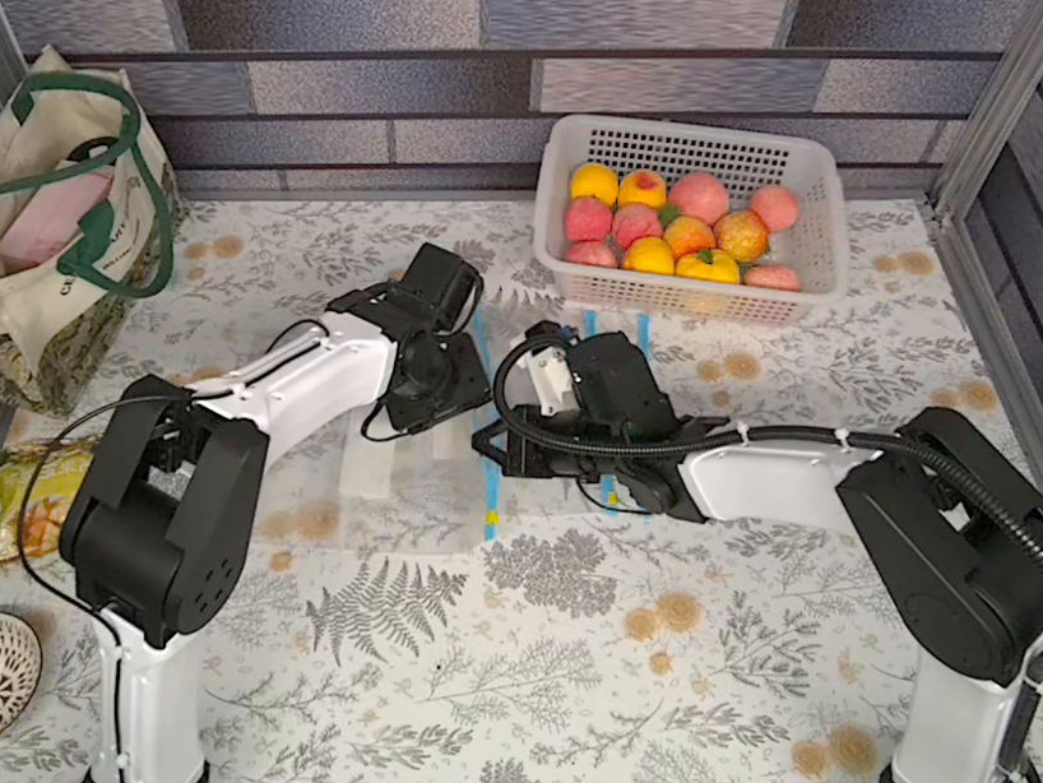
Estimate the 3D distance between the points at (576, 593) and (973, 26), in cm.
79.6
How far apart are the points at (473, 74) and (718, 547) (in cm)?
61.4
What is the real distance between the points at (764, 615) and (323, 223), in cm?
69.7
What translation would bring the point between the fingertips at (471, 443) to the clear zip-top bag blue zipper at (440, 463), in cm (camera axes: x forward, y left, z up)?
4.4, 3.2, -2.9
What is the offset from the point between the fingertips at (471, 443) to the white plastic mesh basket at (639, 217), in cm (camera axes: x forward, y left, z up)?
19.5, -20.7, 24.1
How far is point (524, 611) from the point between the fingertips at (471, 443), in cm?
16.8
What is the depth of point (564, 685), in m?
0.843
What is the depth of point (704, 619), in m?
0.884
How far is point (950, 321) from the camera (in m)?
1.113
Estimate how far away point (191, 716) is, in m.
0.629
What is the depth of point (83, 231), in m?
0.909
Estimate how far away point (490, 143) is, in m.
1.220
